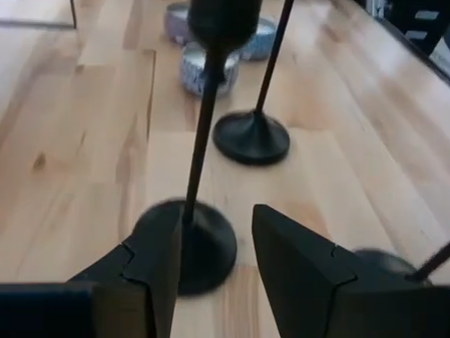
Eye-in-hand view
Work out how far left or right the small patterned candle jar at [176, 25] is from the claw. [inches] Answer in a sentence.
The left-right offset of the small patterned candle jar at [176, 25] with respect to the end effector is 1.1 inches left.
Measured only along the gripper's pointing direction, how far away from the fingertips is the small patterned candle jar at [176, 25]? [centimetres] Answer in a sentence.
Along where the gripper points, the separation between its tips and the small patterned candle jar at [176, 25] is 34.1 centimetres.
